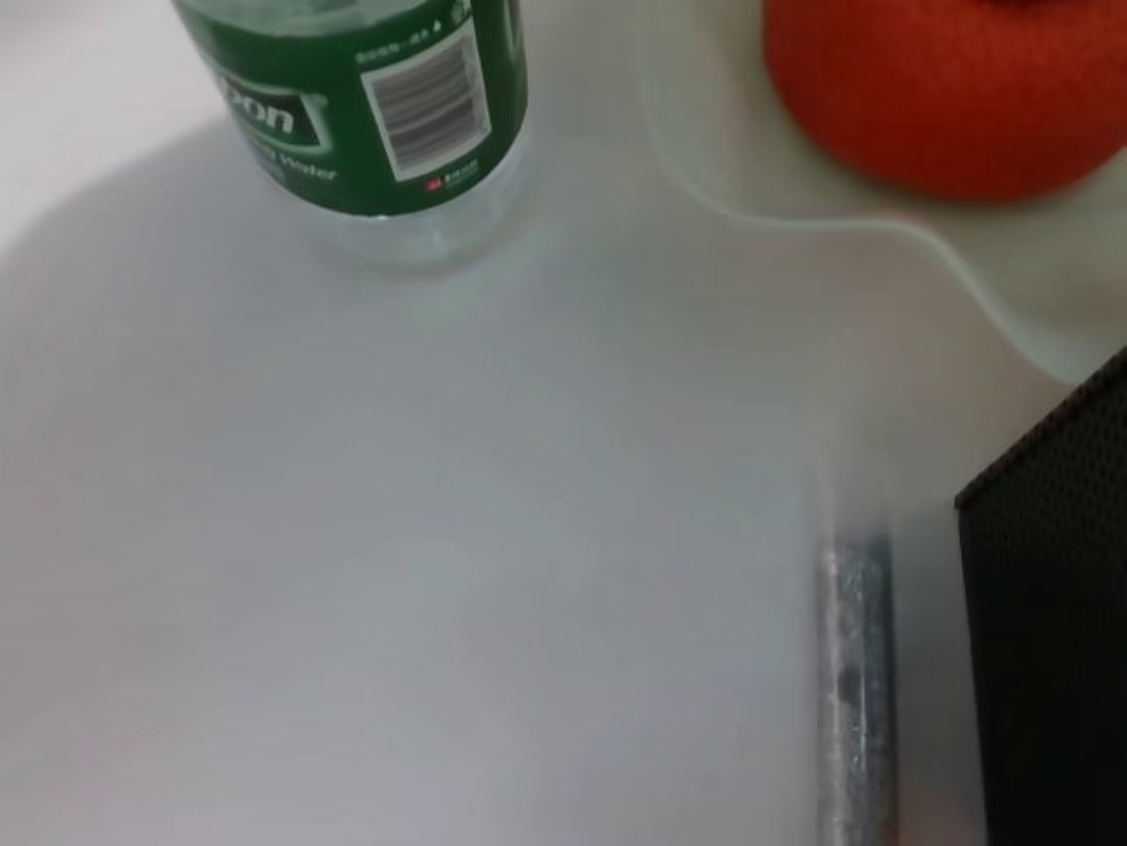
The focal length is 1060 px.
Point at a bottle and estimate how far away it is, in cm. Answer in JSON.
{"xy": [381, 110], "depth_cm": 17.9}
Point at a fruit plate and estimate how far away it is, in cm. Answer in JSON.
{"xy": [1043, 265], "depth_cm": 23.3}
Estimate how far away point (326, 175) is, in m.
0.196
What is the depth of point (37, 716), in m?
0.207
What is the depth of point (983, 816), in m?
0.197
